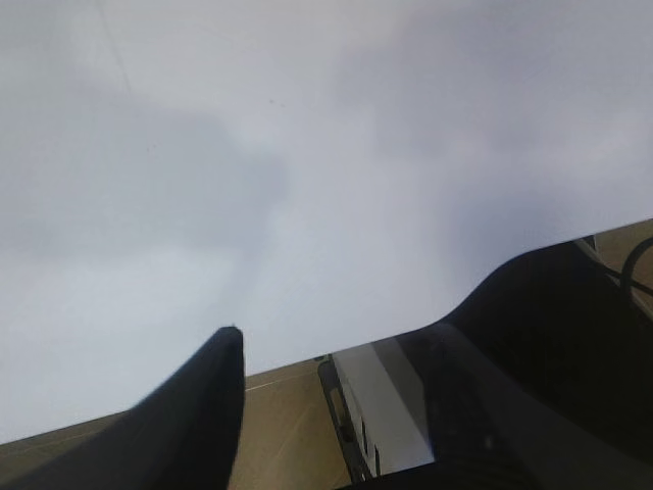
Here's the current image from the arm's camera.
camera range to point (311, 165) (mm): 234
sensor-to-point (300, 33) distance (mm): 223
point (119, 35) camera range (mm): 215
